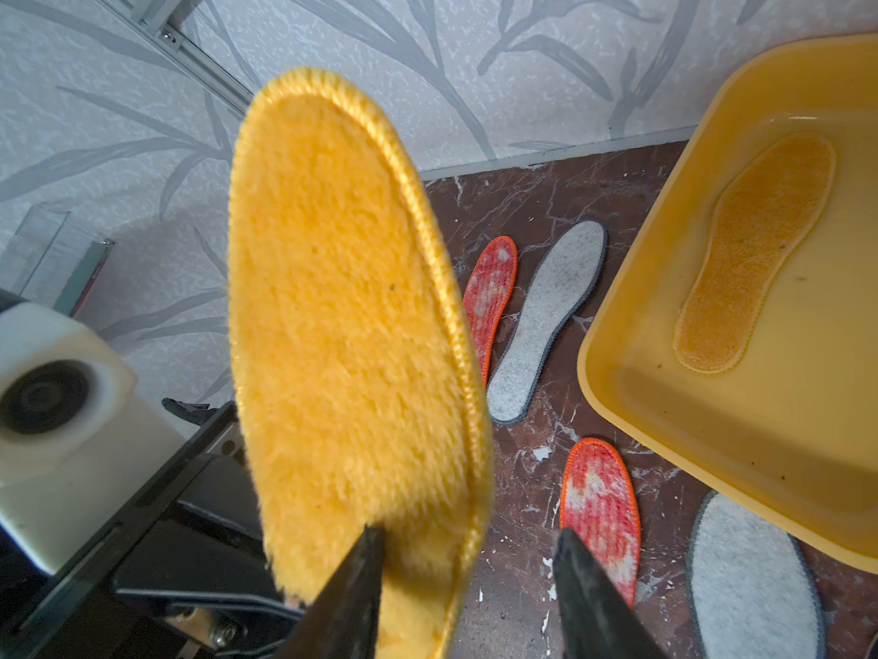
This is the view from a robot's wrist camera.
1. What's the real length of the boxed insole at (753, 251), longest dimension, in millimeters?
240
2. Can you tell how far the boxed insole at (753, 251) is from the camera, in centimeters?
34.6
